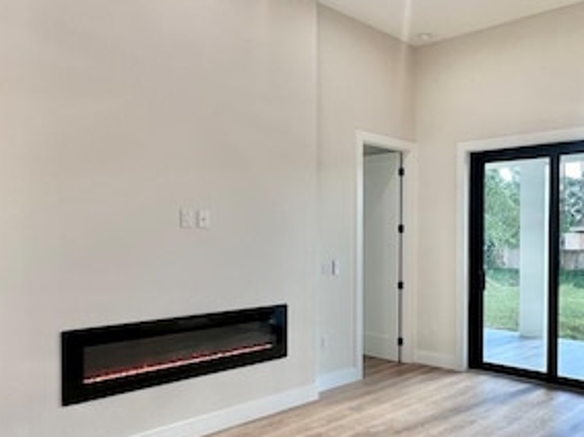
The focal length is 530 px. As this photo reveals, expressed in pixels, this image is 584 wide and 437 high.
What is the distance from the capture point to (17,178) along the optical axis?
10.9 feet

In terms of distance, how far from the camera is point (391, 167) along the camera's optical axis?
6.11m

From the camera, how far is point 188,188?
399 centimetres

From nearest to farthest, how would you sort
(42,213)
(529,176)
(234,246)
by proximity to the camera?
(42,213) < (234,246) < (529,176)

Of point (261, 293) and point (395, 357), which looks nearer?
point (261, 293)

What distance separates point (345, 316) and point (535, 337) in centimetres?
196

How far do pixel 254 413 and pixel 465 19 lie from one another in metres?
4.17

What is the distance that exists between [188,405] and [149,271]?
1.01m

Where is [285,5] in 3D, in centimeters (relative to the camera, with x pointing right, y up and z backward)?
(0, 175, -459)

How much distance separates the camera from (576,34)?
4612 millimetres

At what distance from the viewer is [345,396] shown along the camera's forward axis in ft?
15.4

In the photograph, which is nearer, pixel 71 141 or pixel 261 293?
pixel 71 141

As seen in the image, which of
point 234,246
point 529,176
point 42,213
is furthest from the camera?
point 529,176

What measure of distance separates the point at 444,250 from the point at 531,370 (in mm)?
1541

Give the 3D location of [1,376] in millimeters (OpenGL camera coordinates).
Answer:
(-1545, -885, -3225)

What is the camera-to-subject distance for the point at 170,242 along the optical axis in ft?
12.8

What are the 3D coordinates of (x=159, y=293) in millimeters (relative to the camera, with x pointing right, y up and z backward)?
(-848, -530, -3824)

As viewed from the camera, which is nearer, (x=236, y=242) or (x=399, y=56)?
(x=236, y=242)

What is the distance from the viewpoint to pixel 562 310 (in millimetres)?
4702

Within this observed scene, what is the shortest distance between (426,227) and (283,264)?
81.3 inches

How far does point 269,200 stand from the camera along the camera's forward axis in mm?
4435

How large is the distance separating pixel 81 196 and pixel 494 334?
4.12 m

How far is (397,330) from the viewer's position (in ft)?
19.7
